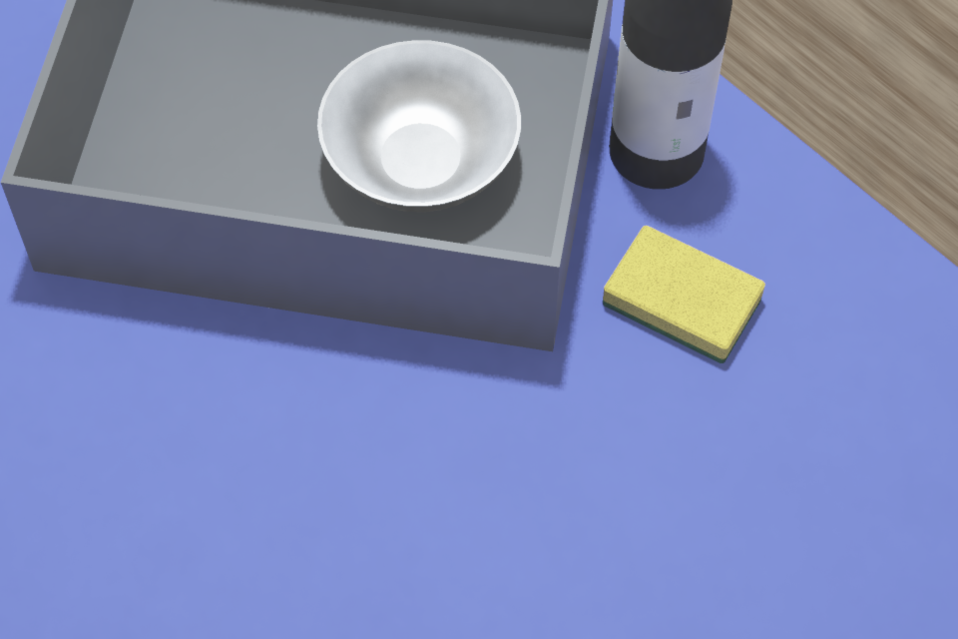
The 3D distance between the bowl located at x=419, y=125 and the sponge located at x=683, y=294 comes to 0.26 meters.
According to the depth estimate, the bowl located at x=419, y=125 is 1.52 meters from the camera.
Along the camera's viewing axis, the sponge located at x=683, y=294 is 1.42 meters out.
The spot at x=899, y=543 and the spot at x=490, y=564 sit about 0.29 meters from each other.
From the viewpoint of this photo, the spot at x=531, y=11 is 1.55 meters away.
